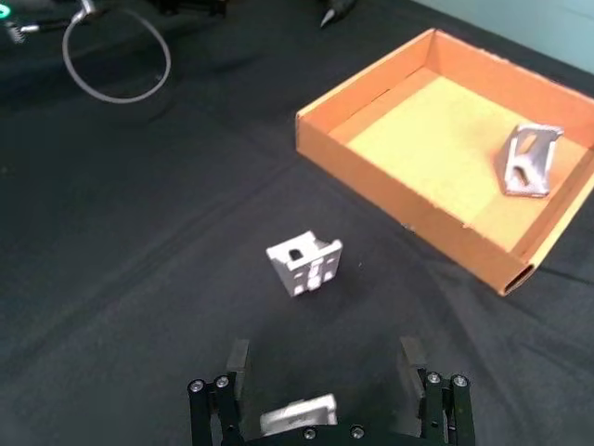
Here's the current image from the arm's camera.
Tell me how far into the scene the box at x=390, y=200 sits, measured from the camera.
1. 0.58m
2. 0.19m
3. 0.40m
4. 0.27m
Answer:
4
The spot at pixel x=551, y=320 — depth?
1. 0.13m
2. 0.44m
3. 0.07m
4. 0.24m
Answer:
4
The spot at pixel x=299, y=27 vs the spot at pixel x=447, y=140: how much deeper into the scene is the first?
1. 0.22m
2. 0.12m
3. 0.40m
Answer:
2
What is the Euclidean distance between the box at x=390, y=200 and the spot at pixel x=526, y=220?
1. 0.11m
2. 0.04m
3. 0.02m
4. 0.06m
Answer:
1
